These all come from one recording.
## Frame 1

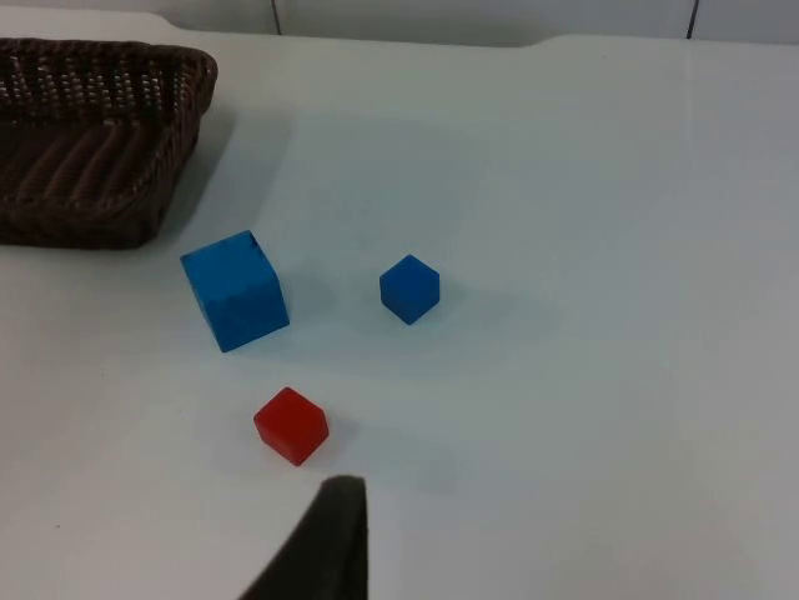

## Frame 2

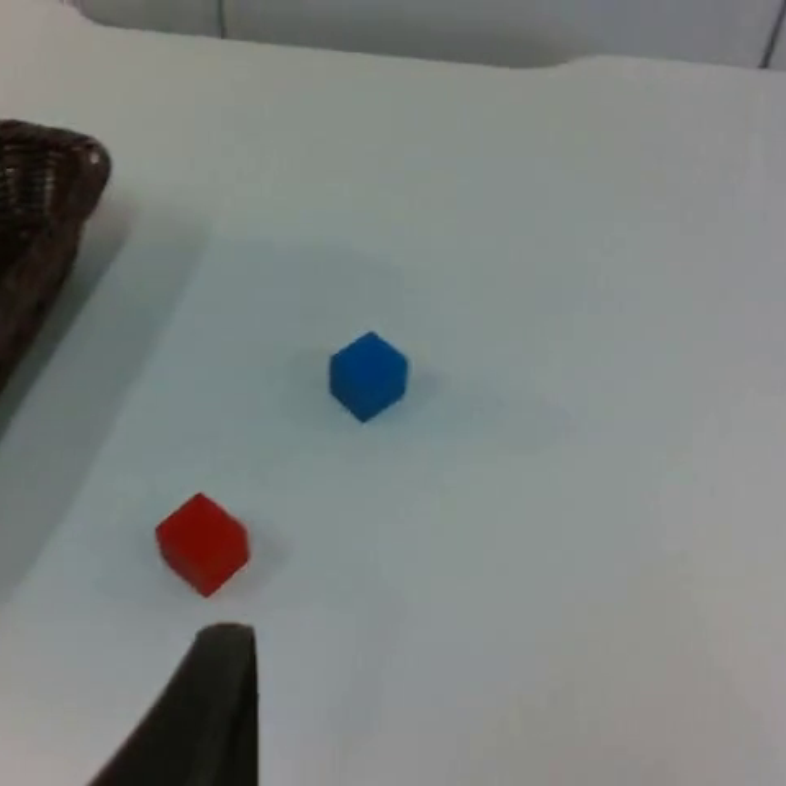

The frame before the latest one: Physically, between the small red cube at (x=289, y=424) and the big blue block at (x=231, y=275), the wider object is the big blue block.
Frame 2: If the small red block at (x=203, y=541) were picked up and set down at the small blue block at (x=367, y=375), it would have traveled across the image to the right.
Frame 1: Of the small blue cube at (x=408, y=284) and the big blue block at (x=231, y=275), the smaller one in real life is the small blue cube.
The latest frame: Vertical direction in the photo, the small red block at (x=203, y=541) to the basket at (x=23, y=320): up.
